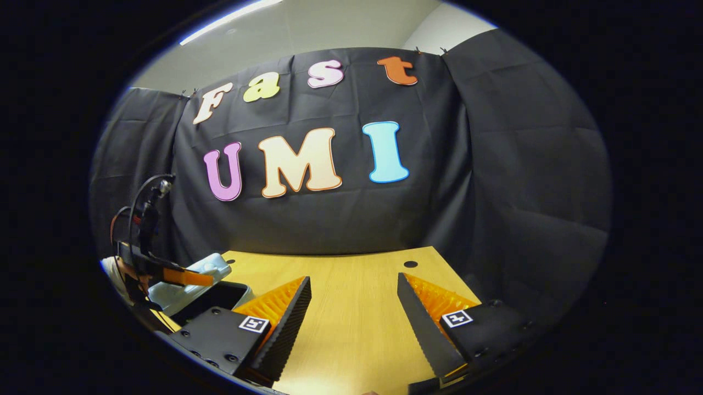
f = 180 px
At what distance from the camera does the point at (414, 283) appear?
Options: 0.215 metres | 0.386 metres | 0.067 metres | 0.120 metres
0.120 metres
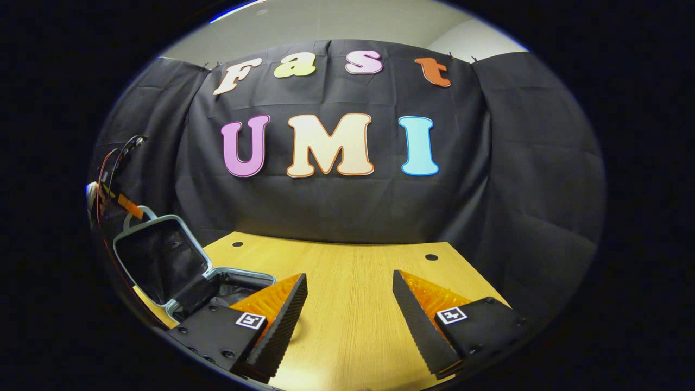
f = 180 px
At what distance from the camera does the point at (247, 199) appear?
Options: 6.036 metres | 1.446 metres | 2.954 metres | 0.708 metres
0.708 metres
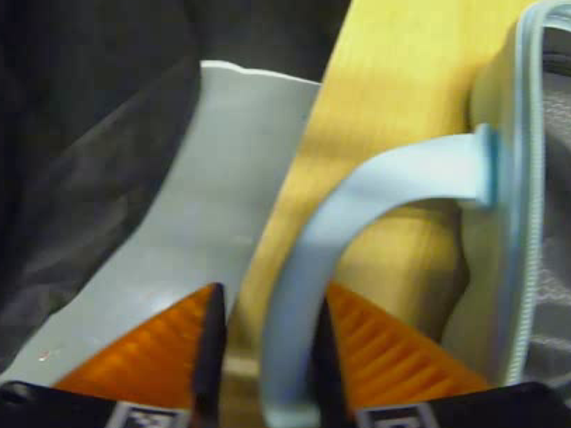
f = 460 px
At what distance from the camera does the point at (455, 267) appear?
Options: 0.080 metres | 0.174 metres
0.174 metres
